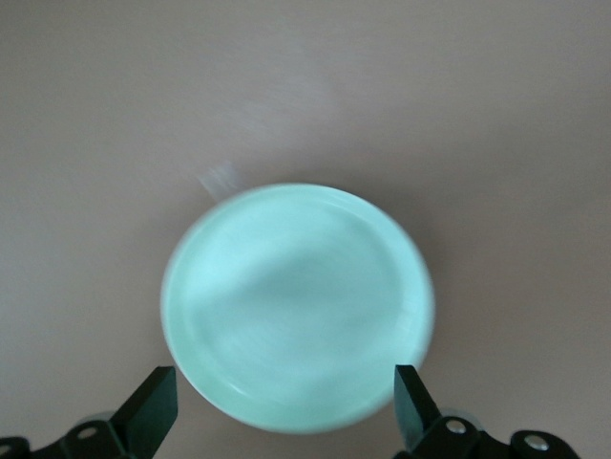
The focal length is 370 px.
What's the length of the vector from the spot at pixel column 50, row 281 to the green plate near column 297, row 308?
Around 7.0 inches.

In this picture, how far from the camera is the spot at pixel column 43, row 292?
Approximately 10.3 inches.

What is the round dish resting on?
A plain, greyish-beige surface

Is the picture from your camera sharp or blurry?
Blurry

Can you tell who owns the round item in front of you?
No, the photo can't show that

